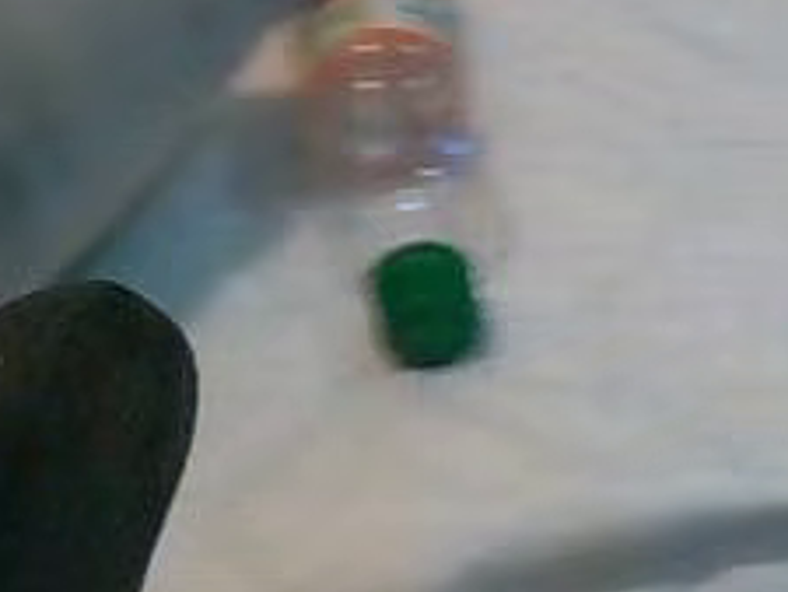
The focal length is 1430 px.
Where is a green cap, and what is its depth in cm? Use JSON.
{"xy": [425, 285], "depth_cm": 38.6}
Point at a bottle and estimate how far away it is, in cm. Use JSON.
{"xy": [379, 40], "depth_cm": 43.5}
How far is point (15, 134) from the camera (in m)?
0.339
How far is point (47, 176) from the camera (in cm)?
35.0
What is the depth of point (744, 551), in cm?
34.8
